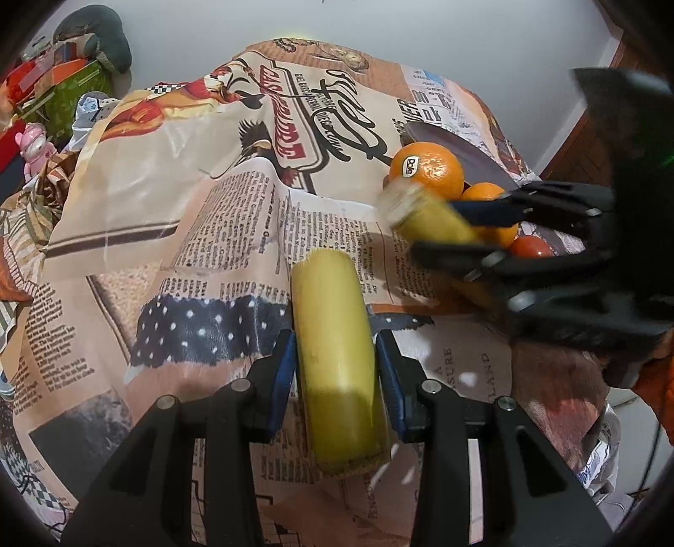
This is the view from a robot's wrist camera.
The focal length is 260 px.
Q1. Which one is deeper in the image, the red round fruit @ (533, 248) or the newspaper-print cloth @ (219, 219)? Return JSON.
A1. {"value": "red round fruit"}

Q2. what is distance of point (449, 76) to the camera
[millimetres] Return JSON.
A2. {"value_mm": 1059}

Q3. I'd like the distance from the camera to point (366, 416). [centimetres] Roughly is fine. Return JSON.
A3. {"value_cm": 8}

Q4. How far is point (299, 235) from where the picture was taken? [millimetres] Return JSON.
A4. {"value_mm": 162}

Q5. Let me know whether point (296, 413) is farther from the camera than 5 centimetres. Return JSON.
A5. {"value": true}

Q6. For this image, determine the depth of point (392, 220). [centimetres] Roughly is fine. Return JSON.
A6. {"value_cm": 13}

